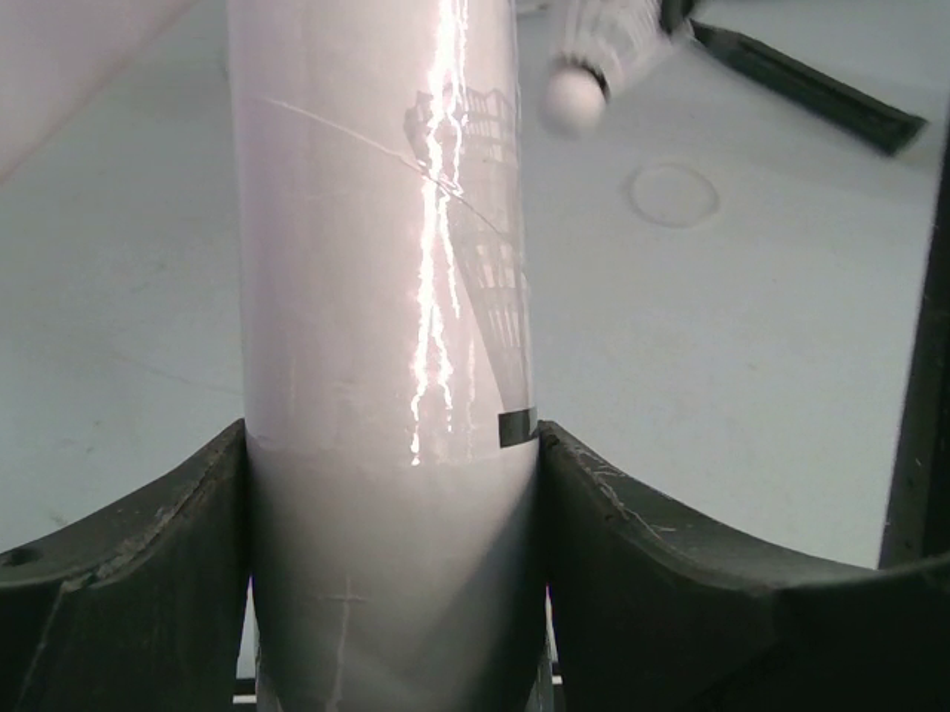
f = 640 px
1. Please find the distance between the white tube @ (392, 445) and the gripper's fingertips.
roughly 41 mm
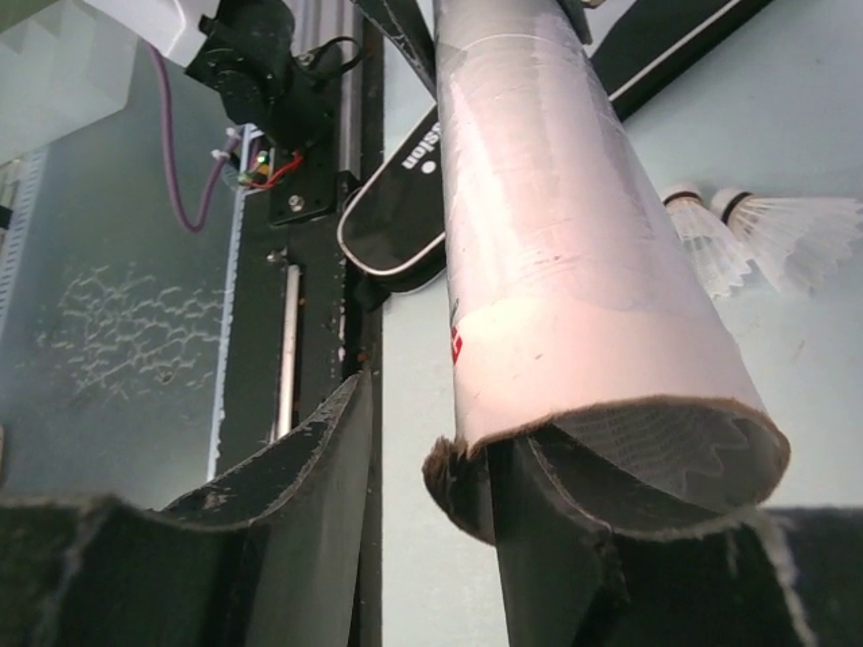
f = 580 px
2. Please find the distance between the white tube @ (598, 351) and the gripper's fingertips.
roughly 56 mm
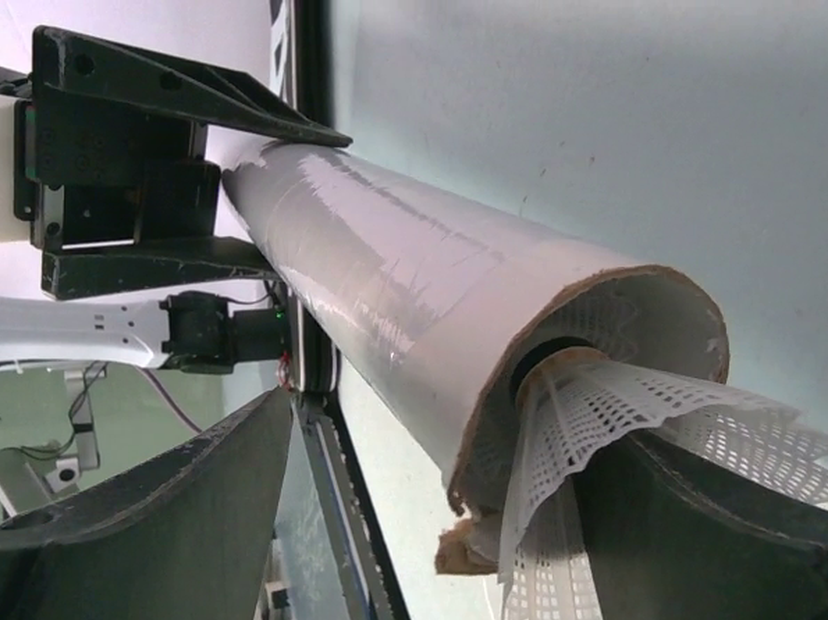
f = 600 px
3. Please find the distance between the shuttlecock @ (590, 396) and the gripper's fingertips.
roughly 51 mm
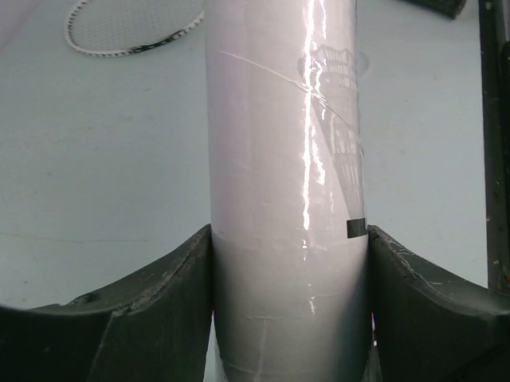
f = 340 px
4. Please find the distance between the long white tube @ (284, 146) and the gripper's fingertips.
roughly 53 mm
